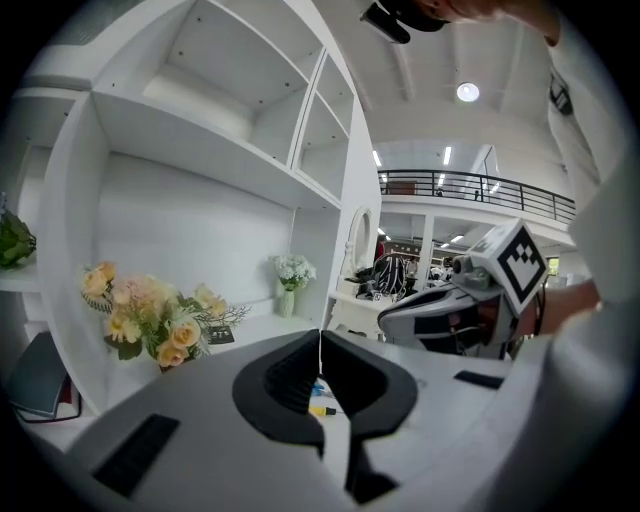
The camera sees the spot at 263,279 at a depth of 62 centimeters.
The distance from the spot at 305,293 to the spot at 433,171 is 499 centimeters.
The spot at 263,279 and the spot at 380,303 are 89 centimeters apart.
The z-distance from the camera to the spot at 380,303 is 109 centimeters.
